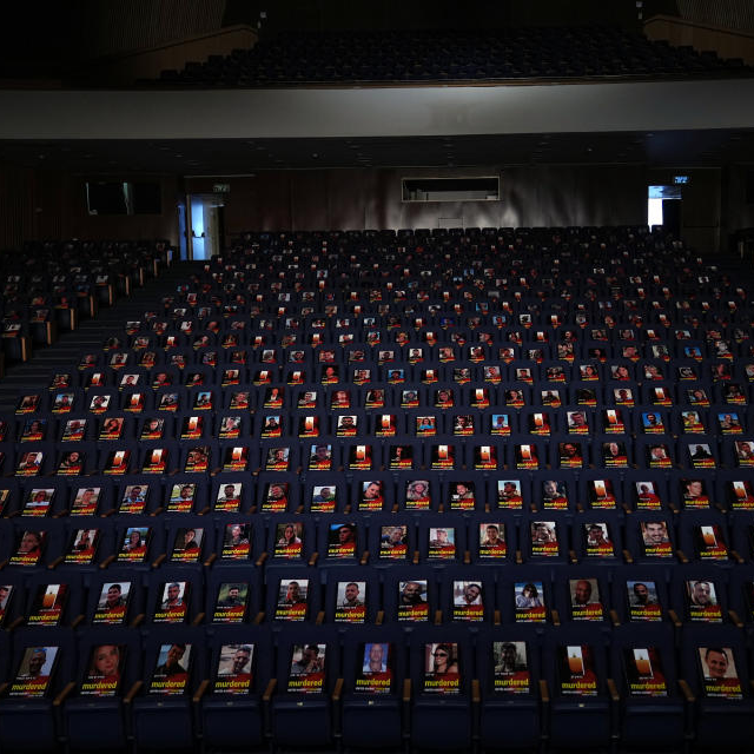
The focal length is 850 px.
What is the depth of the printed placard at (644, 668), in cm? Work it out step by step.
Opposite edges: (647, 646), (647, 697)
True size ≈ 22.2 cm
Size in the image = 697 − 646 = 51 px
Distance from the camera = focal length × true size / size in the image = 850 × 22.2 / 51 = 370.0 cm
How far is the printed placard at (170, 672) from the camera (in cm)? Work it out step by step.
Opposite edges: (169, 643), (169, 696)
True size ≈ 23.1 cm
Size in the image = 696 − 643 = 53 px
Distance from the camera = focal length × true size / size in the image = 850 × 23.1 / 53 = 370.5 cm
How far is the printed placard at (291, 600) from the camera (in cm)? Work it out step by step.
Opposite edges: (291, 578), (291, 621)
True size ≈ 20.8 cm
Size in the image = 621 − 578 = 43 px
Distance from the camera = focal length × true size / size in the image = 850 × 20.8 / 43 = 411.2 cm
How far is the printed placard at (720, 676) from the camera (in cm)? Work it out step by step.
Opposite edges: (721, 647), (721, 698)
True size ≈ 22.3 cm
Size in the image = 698 − 647 = 51 px
Distance from the camera = focal length × true size / size in the image = 850 × 22.3 / 51 = 371.7 cm
